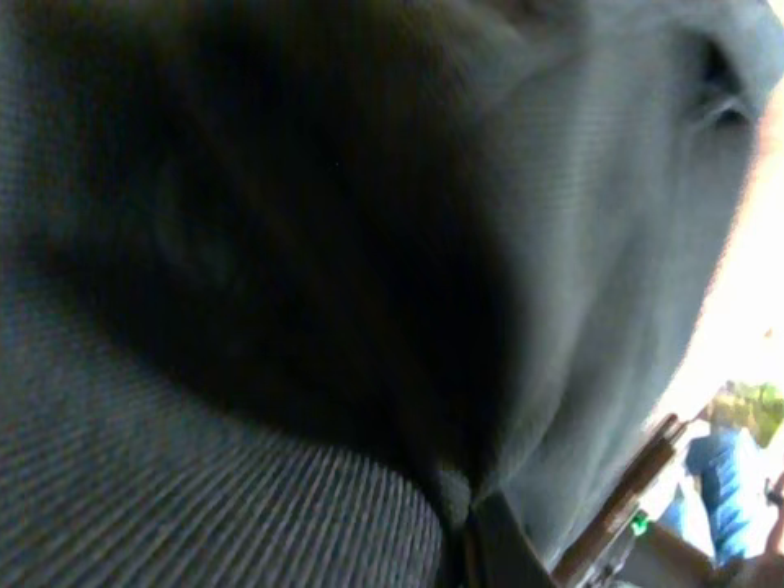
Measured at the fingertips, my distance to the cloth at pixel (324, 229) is 6 centimeters.
